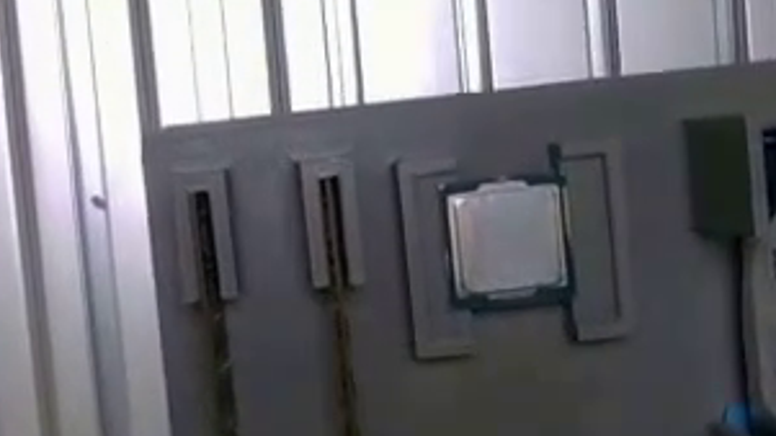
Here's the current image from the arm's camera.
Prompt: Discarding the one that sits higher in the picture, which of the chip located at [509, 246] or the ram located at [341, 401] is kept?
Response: the ram

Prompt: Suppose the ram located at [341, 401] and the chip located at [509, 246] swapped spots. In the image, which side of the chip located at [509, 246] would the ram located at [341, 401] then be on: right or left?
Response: right

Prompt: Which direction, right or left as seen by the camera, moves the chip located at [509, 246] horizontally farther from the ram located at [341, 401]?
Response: right

